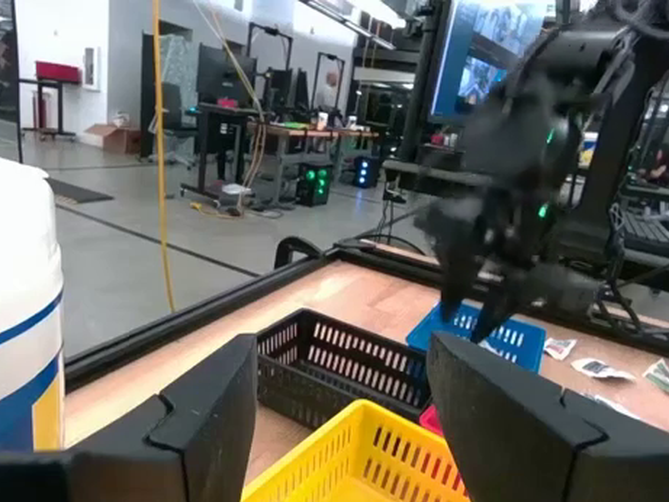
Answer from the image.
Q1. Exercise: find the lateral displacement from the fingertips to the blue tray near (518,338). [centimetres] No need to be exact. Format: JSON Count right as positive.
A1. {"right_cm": 22}

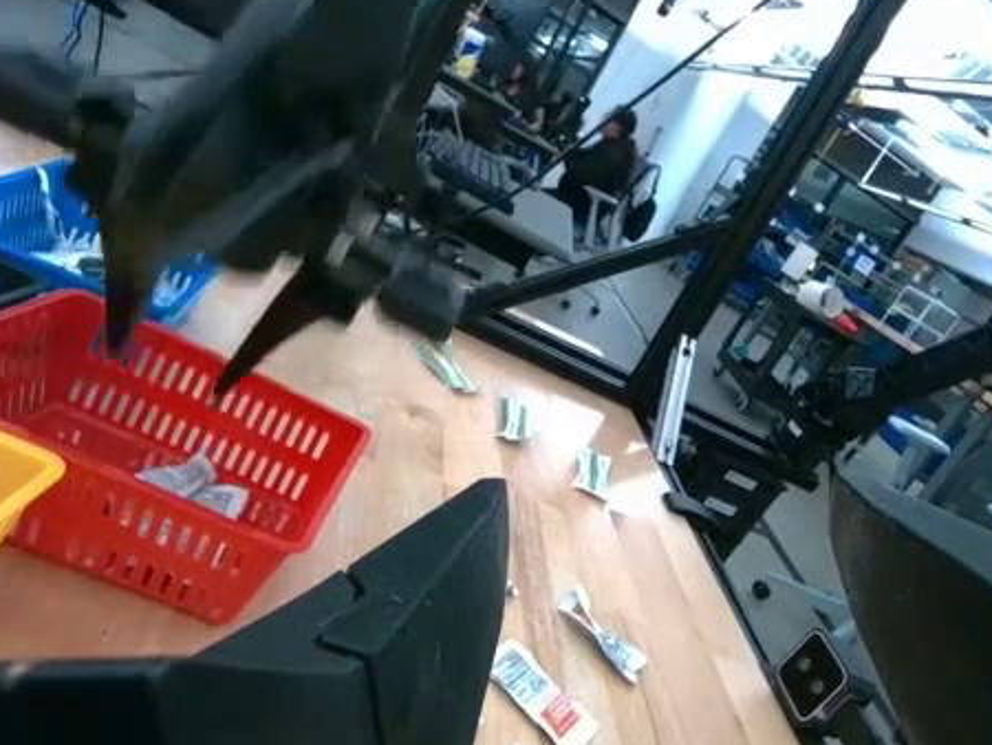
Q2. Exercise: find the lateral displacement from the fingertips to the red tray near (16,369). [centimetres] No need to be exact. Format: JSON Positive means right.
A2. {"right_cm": -26}

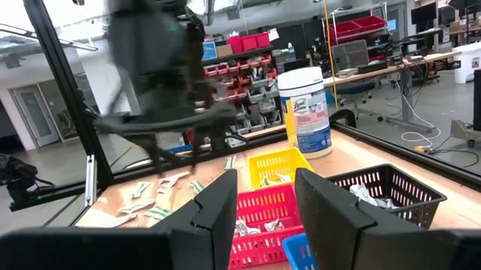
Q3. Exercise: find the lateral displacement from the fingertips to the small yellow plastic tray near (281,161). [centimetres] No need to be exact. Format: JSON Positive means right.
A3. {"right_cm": 8}

